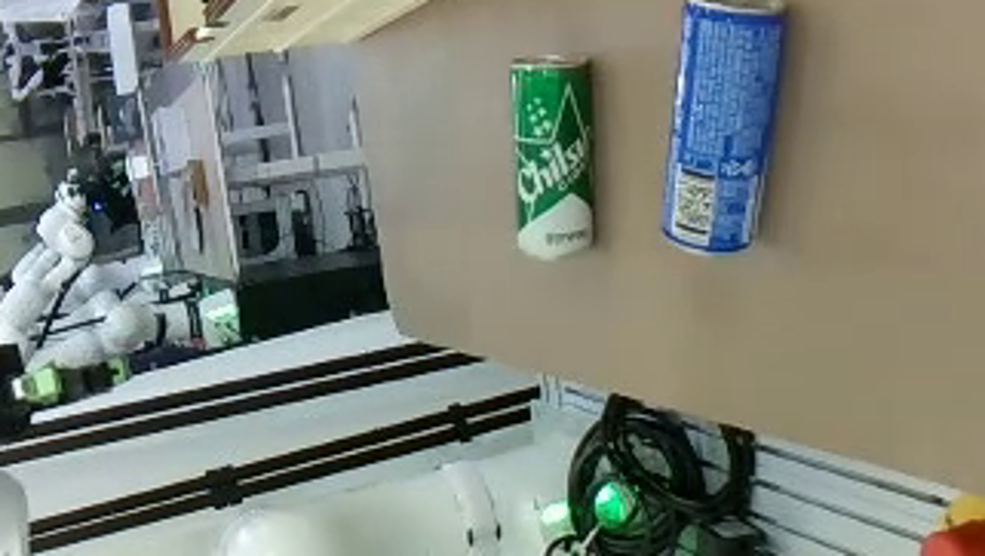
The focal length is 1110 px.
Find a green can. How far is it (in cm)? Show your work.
Position in the image: (550, 87)
Edge pixels: (549, 56), (558, 255)
Size in the image = sqrt((558 - 549)**2 + (255 - 56)**2) = 199 px
Physical size ~ 13.5 cm
Distance = focal length * physical size / size in the image = 1110 * 13.5 / 199 = 75.3 cm
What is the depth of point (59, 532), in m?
1.619
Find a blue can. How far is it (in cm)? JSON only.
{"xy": [734, 26], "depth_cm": 50.0}
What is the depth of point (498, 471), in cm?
108.7
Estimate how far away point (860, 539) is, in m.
0.749
